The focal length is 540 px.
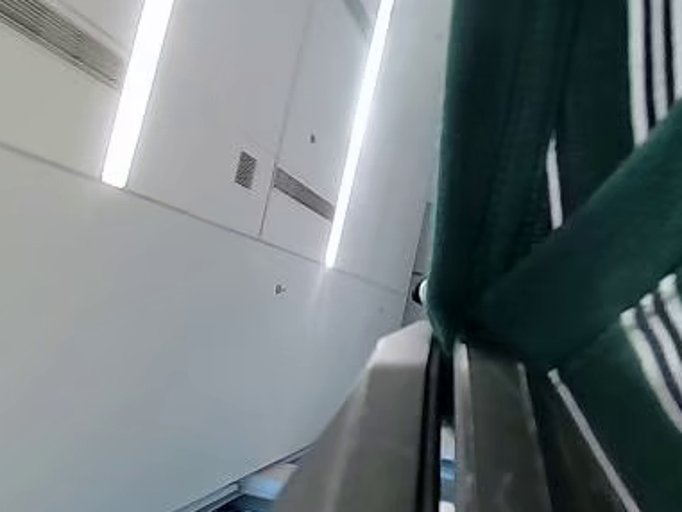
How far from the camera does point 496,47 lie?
8.7cm

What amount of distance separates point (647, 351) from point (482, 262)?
0.033 m

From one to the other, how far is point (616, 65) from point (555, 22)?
12 mm

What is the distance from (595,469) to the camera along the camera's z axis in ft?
0.199

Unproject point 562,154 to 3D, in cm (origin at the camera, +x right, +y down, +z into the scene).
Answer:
(3.7, -1.7, 8.8)

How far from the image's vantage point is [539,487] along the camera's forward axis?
0.186 feet

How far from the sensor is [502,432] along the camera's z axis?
0.209 ft

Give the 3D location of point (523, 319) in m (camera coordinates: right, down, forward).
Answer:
(0.031, 0.011, 0.088)

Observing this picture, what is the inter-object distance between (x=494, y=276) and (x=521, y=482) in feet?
0.127

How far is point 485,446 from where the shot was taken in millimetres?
62

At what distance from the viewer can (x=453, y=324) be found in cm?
8.7

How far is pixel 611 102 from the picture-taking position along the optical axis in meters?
0.086

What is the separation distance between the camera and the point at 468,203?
8.8cm

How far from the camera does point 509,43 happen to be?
8.7cm

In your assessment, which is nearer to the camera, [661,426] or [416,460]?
[416,460]

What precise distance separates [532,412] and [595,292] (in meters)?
0.031

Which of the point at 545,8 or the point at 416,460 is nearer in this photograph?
the point at 416,460

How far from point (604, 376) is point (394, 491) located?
5.1 centimetres

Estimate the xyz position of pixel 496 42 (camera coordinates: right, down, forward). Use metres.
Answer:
(0.025, -0.035, 0.087)

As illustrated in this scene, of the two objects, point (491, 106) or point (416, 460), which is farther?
point (491, 106)

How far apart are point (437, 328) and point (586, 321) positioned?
0.027 meters
